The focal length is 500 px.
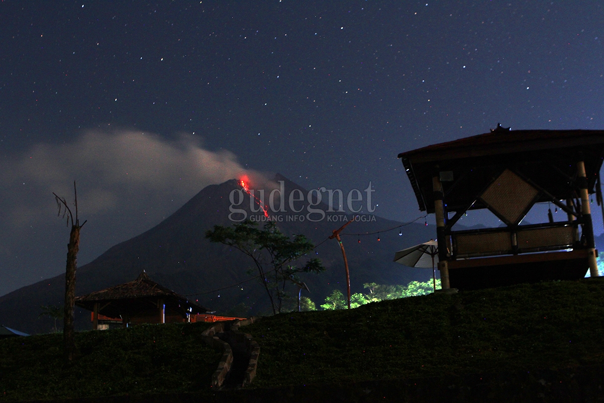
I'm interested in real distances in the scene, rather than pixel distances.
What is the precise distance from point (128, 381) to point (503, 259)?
10.5 meters

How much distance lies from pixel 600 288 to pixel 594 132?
4.83 m

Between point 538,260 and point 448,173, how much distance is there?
3575 mm

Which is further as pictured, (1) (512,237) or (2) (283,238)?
(2) (283,238)

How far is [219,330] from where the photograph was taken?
13828 mm

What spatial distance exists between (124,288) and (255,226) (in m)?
17.2

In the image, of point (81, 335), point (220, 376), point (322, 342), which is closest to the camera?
point (220, 376)

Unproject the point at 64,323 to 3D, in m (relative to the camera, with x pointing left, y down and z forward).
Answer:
(5.85, 3.00, 12.42)

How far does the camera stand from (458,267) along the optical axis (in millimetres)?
14609

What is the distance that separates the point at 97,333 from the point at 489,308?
35.5ft

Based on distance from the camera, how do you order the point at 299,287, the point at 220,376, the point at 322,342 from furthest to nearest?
the point at 299,287
the point at 322,342
the point at 220,376

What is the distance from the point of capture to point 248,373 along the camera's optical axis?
915cm

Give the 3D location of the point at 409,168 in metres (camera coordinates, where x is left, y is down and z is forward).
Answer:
(-3.41, -1.04, 15.91)

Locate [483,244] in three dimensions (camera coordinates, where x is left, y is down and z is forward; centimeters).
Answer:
(-535, 125, 1481)

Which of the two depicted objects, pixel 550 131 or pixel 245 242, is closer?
pixel 550 131

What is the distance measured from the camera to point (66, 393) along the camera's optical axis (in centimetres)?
963

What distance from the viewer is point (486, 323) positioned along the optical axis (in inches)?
420

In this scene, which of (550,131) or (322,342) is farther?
(550,131)

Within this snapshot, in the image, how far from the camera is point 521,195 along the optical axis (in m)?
15.1

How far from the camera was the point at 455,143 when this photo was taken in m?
15.3

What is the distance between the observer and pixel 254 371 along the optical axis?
31.0 ft

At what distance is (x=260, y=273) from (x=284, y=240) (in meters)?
3.90

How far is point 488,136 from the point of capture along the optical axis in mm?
15859
